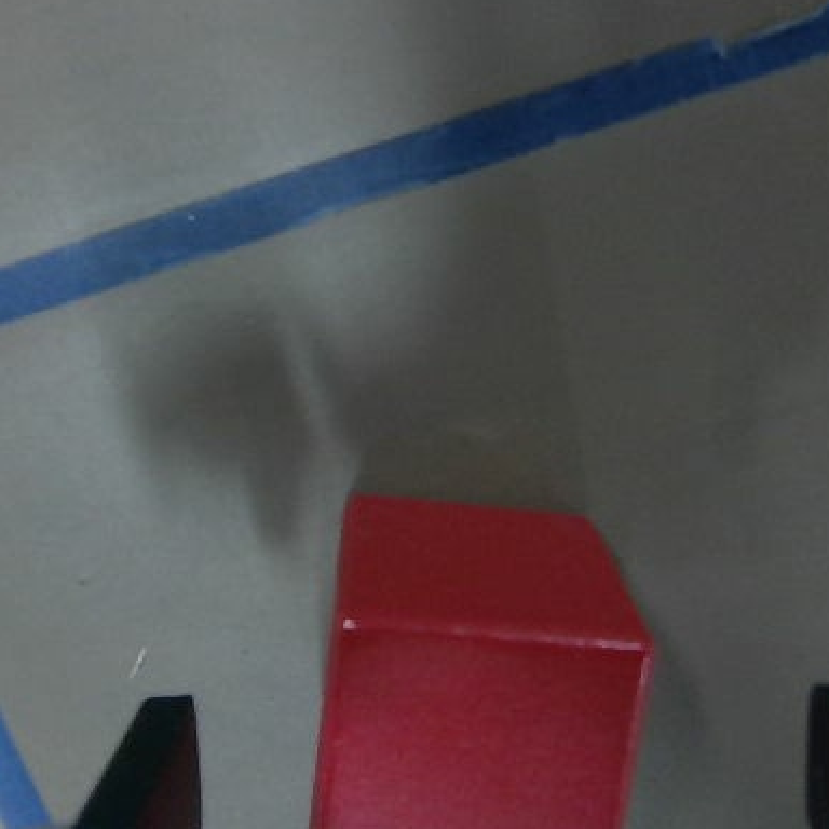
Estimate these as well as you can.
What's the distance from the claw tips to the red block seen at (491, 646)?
0.016 m
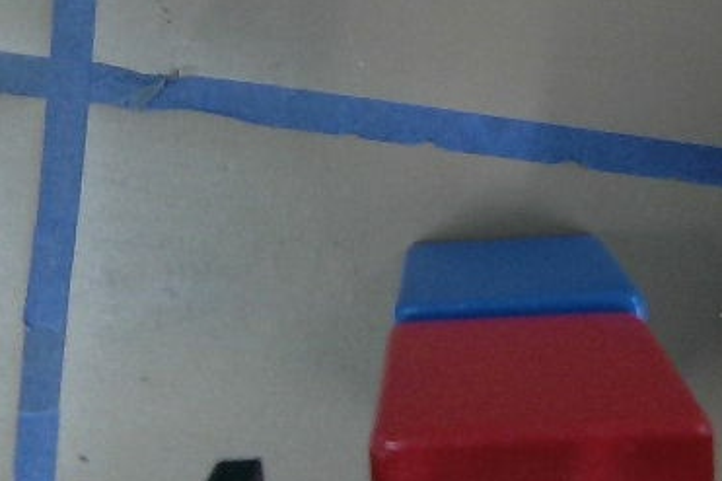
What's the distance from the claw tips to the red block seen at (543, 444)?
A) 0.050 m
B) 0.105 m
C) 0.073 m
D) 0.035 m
D
